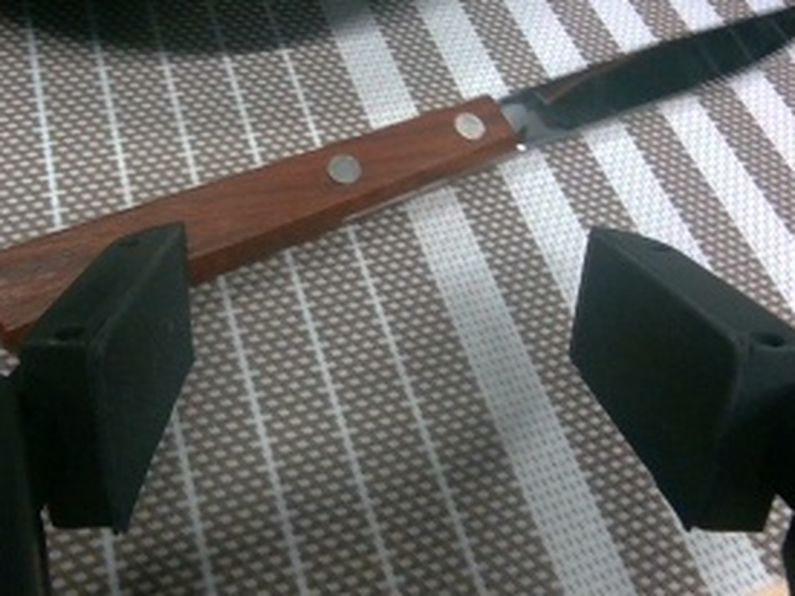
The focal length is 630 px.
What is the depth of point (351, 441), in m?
0.101
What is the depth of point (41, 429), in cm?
6.4
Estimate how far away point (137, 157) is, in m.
0.120
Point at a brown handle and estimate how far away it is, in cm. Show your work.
Location: (261, 212)
Opposite edges: (234, 178), (260, 255)
Size in the image = √((260 - 234)² + (255 - 178)²) = 81 px
Real size ≈ 1.4 cm
Depth = focal length · real size / size in the image = 630 · 1.4 / 81 = 10.9 cm
